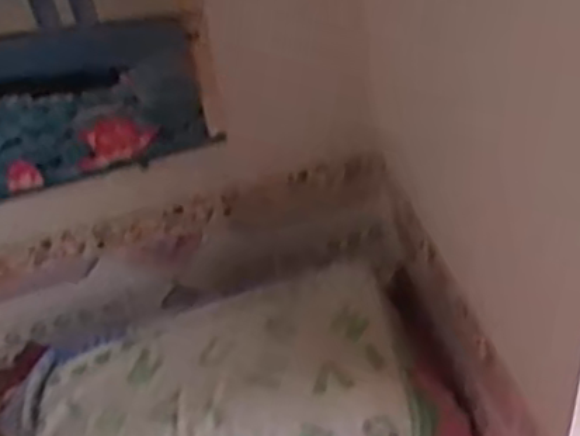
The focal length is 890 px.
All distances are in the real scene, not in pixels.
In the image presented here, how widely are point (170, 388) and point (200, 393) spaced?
0.171ft

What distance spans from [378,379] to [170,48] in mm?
544

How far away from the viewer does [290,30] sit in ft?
4.41

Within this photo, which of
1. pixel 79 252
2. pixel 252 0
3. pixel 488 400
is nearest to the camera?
pixel 488 400

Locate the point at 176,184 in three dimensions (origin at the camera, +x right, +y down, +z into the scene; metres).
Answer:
(-0.175, -0.050, 1.396)

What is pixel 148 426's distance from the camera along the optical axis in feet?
4.19

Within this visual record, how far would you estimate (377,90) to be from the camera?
1419mm

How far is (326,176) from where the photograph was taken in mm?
1473

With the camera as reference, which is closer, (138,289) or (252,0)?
(252,0)

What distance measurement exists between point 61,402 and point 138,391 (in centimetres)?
12.5

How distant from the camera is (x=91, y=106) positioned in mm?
1286

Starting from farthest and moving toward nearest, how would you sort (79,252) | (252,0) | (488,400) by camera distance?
1. (79,252)
2. (252,0)
3. (488,400)

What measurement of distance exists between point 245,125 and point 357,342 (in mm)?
380

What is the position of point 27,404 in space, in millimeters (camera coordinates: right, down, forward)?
(-404, 289, 1396)

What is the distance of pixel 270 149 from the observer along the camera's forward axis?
1.41 metres

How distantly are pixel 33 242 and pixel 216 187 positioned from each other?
295 mm

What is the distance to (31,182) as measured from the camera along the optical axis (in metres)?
1.33

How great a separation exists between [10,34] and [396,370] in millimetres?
677

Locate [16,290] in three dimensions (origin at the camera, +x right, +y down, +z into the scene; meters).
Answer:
(-0.432, 0.116, 1.438)

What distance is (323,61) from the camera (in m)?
1.38

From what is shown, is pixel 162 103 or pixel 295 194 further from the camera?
pixel 295 194

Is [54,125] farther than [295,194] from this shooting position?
No

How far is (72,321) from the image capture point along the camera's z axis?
150.5 cm
